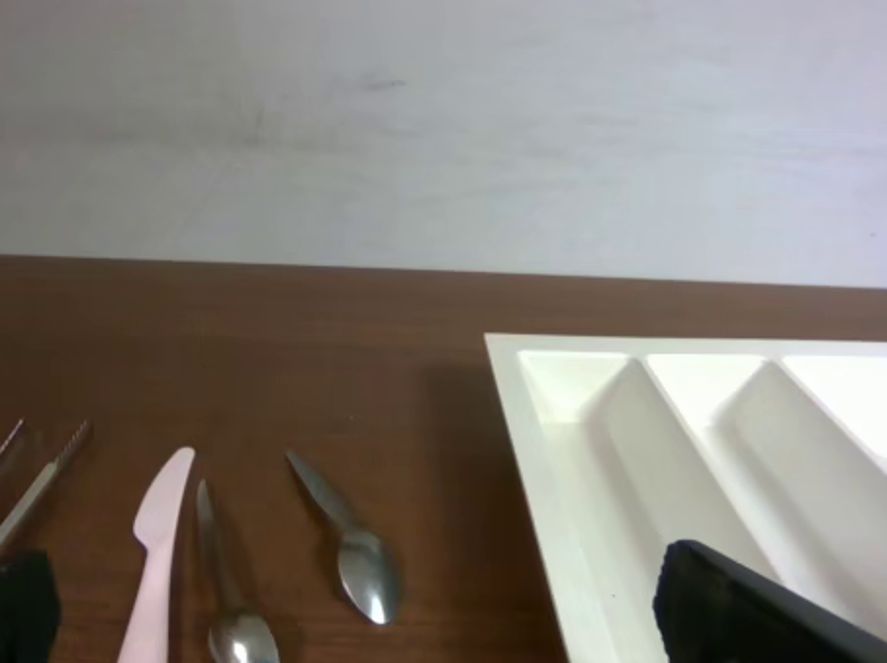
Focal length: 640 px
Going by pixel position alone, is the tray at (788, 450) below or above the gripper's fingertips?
The tray at (788, 450) appears above the gripper's fingertips in the picture.
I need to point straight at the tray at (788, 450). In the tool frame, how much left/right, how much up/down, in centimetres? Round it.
Go 24 cm right and 14 cm down.
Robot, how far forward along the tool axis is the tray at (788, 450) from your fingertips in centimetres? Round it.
Roughly 23 cm.
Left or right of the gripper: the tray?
It's right for the tray.
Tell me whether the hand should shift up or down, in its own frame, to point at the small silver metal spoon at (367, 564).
Shift down.
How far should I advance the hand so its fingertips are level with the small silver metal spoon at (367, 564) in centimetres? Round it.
Around 15 cm forward.
